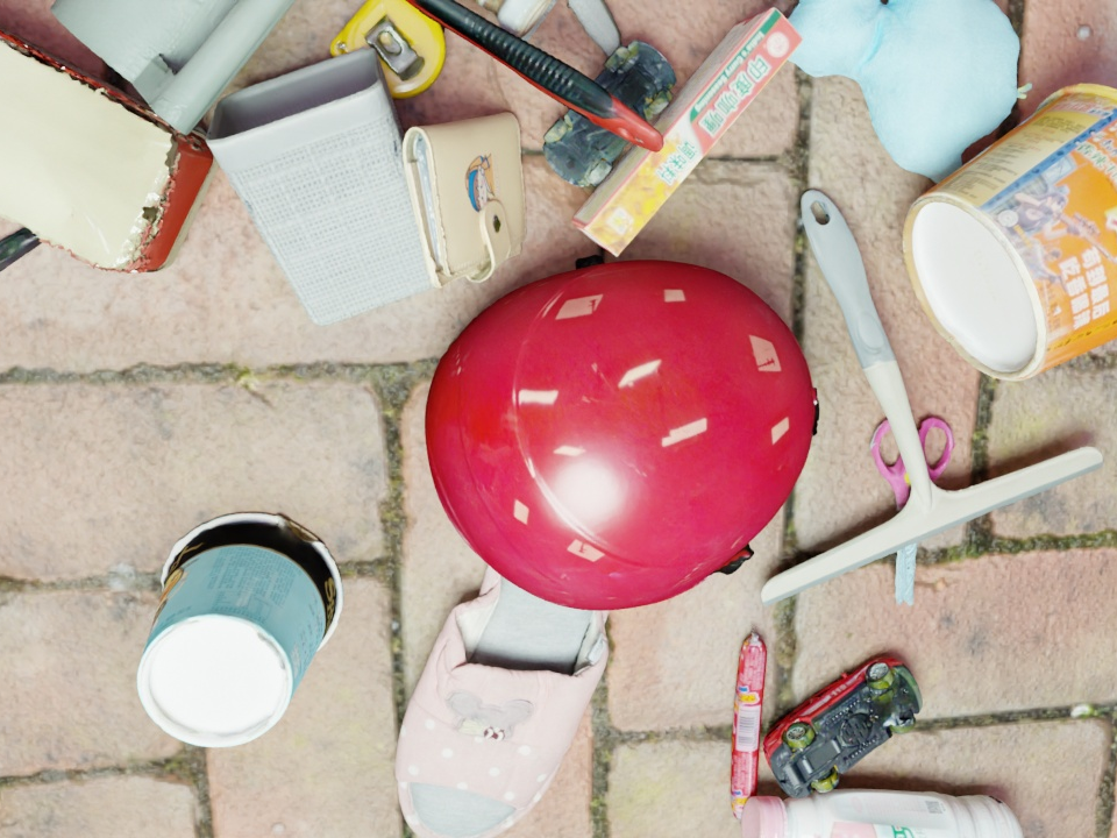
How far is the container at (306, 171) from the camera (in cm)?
57.5
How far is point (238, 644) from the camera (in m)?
0.564
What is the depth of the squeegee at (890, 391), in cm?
67.6
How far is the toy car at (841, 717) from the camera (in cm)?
74.2
